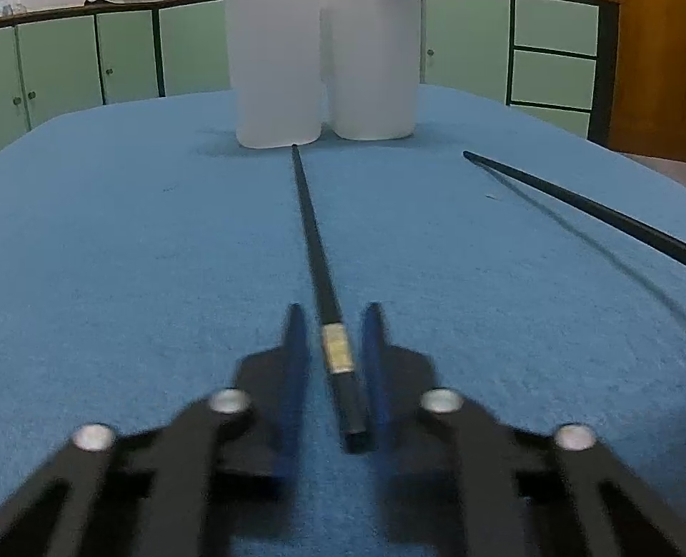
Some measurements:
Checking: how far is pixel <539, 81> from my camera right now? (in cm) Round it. 155
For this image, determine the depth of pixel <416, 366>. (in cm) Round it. 10
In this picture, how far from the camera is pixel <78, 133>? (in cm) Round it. 39
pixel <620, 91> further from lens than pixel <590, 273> Yes
